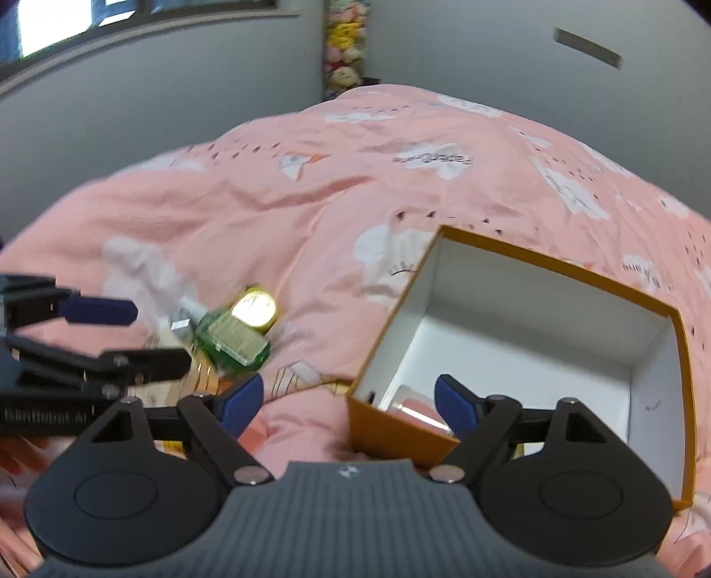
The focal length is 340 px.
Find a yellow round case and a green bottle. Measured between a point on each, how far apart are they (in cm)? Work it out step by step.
Yellow round case: pixel (256, 307), depth ≈ 37.7 cm
Green bottle: pixel (231, 336), depth ≈ 33.7 cm
Gap across the image ≈ 3.4 cm
Depth gap = 37.7 - 33.7 = 4.0 cm
Total distance = √(gap across the image² + depth gap²) = √(3.4² + 4.0²) = 5.2 cm
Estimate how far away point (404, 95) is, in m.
1.038
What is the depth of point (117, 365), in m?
0.120
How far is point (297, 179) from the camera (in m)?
0.547
